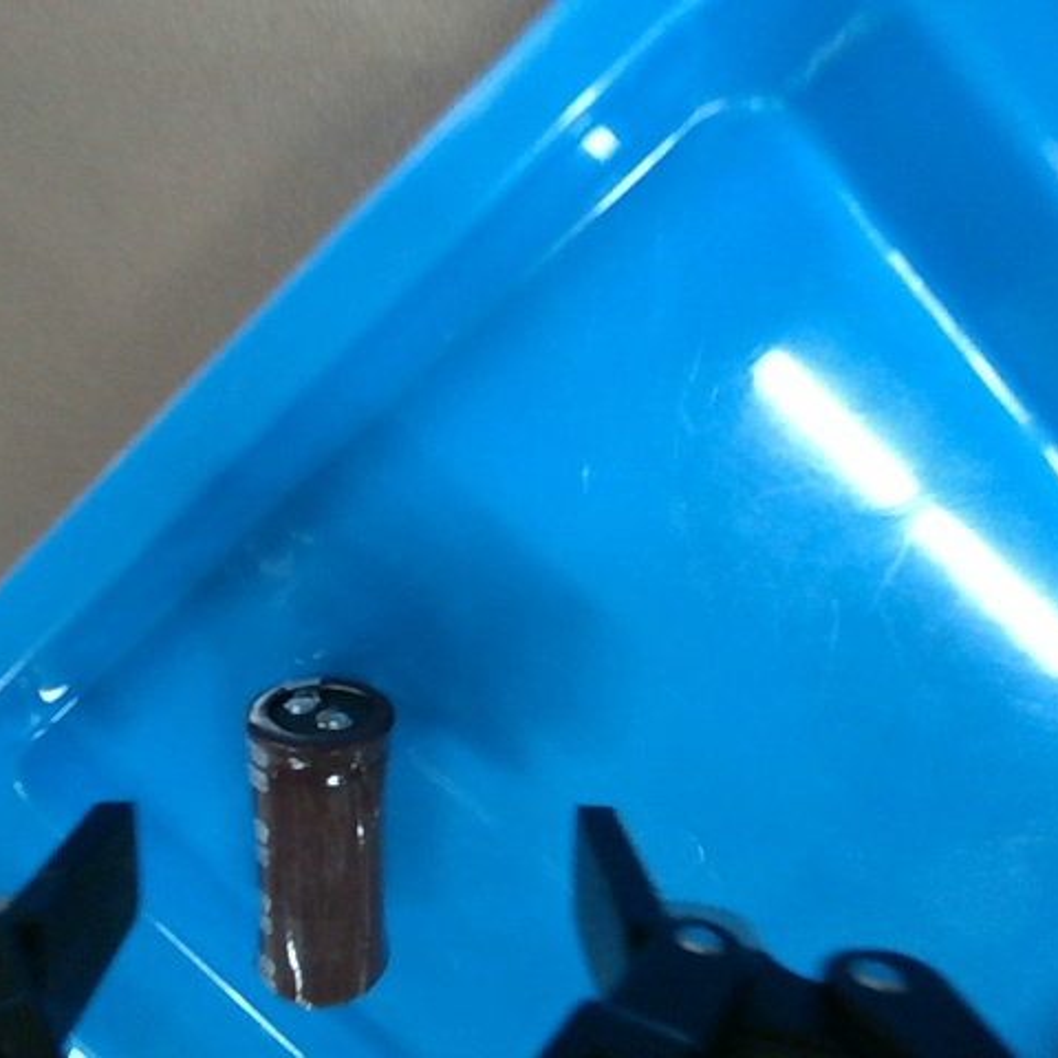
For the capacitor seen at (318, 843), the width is 0.024 m.
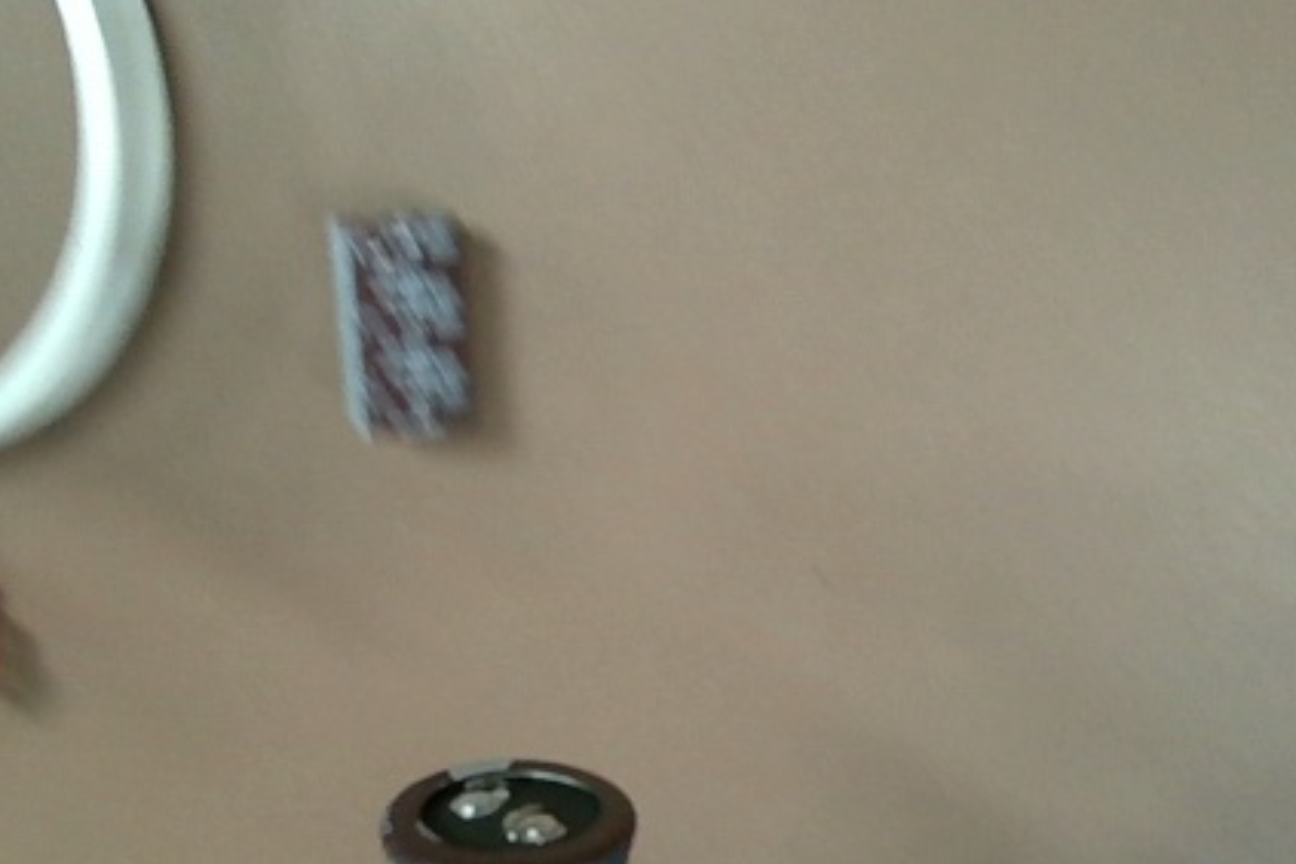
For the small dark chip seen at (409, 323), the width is 0.028 m.
